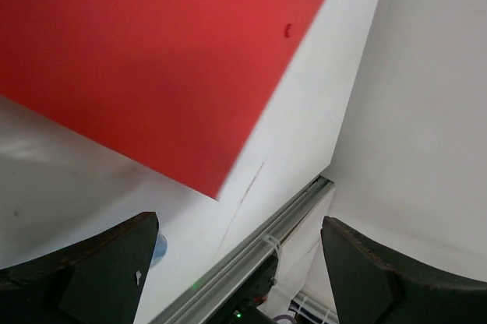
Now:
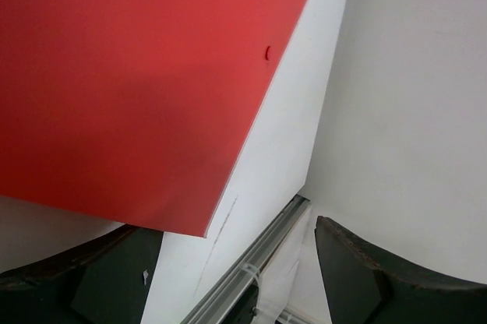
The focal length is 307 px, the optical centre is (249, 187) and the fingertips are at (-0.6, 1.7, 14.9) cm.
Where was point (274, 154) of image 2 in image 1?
[302, 125]
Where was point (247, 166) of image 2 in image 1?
[275, 131]
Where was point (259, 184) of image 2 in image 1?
[285, 154]
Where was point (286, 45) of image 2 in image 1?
[311, 21]
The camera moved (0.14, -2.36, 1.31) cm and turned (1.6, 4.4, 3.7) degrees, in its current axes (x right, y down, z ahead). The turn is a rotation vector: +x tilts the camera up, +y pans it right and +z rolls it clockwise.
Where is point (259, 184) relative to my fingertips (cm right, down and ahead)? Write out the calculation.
Same point in image 1: (285, 154)
Lens distortion: small
Corrected for the turn = (285, 154) rotated by (-1.6, -4.4, -3.7) degrees = (259, 161)
Shift in y = 161 - 184 = -23 px
Pixels from centre = 161 - 187 = -26 px
Depth = (focal length · move down - pixels from centre · move ahead) / shift = (307 · (-2.36) - (-26) · 1.31) / (-23) = (-724.52 - (-34.06)) / (-23) = -690.46 / (-23) = 30.0 cm
Right of the camera = (x - centre x) · depth / focal length = (259 - 249) · 30.0 / 307 = 1.0 cm
Down from the camera = (y - centre y) · depth / focal length = (184 - 187) · 30.0 / 307 = -0.3 cm
Offset = (right, down, depth) - fingertips = (1.0, -0.3, 30.0) - (-0.6, 1.7, 14.9) = (1.6, -2.0, 15.1) cm
If I closed now, would that point be between the fingertips? no
